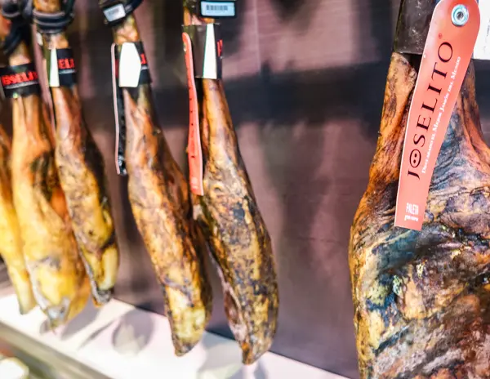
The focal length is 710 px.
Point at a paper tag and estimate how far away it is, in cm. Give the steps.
Location: (193, 124)
Opposite edges: (185, 33), (198, 194)
Size in pixels = √((198 − 185)² + (194 − 33)²) = 162 px
Real size ≈ 27.6 cm
Depth = focal length × real size / size in pixels = 710 × 27.6 / 162 = 121.0 cm
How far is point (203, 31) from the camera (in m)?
1.155
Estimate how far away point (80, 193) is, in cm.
141.5
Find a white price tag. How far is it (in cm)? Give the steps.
Location: (129, 66)
Opposite edges: (129, 42), (129, 87)
Size in pixels = 87 − 42 = 45 px
Real size ≈ 8.2 cm
Depth = focal length × real size / size in pixels = 710 × 8.2 / 45 = 129.4 cm
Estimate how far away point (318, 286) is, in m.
1.489
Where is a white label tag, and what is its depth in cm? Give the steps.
Location: (210, 55)
Opposite edges: (210, 24), (210, 78)
Size in pixels = 78 − 24 = 54 px
Real size ≈ 9.0 cm
Depth = focal length × real size / size in pixels = 710 × 9.0 / 54 = 118.3 cm
